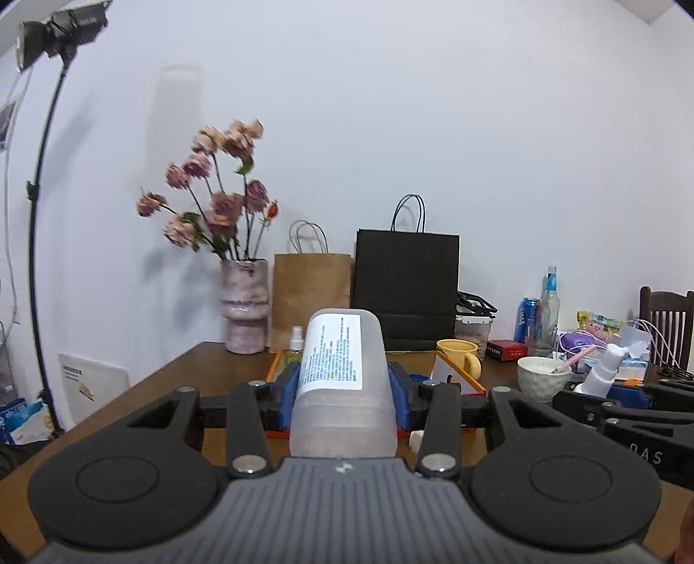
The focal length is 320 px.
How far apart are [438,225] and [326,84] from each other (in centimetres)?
53.6

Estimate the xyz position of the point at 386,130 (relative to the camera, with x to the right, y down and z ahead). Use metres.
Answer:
(0.117, -0.451, 0.839)

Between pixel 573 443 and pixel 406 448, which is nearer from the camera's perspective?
pixel 573 443

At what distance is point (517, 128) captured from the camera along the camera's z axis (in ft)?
2.699

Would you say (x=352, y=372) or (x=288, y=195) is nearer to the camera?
(x=352, y=372)

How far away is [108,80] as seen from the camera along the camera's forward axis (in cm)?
82.0

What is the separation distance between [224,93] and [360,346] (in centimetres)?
101.9

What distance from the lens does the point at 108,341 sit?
3.042 feet

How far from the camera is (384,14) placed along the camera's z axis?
2.589ft

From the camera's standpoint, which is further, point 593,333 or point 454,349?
point 593,333

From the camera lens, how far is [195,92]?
32.77 inches

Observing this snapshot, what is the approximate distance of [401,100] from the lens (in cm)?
82.7

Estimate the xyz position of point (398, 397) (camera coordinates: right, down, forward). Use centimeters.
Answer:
(1.9, 3.9, 11.2)

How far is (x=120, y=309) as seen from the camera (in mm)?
913

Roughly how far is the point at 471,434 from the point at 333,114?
85.9cm

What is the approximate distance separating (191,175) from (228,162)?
25.6cm

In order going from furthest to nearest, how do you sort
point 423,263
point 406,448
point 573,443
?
point 423,263, point 406,448, point 573,443

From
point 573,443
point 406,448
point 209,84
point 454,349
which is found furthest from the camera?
point 209,84

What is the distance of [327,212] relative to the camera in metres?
0.868

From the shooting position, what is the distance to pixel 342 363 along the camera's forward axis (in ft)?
0.419

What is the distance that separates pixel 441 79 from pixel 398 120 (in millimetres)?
215

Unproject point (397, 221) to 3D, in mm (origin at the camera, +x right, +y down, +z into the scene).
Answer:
(142, -184, 866)

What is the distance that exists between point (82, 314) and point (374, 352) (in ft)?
4.177
